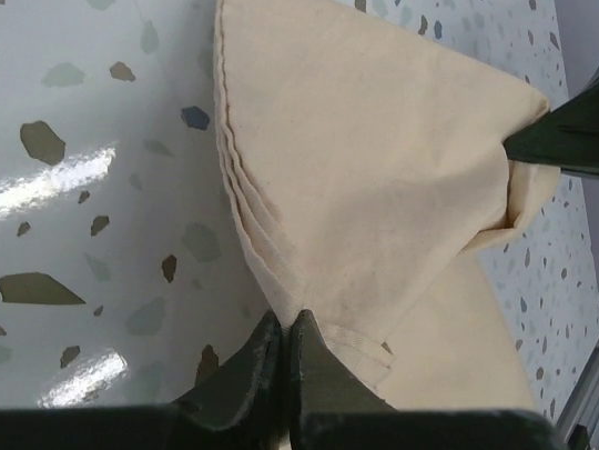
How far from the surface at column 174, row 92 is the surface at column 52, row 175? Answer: 2.8 inches
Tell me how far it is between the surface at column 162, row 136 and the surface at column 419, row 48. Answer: 5.5 inches
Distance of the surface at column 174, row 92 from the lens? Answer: 8.7 inches
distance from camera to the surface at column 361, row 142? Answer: 8.2 inches
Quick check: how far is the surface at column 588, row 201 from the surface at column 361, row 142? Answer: 22.1 inches
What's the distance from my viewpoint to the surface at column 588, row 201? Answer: 24.1 inches
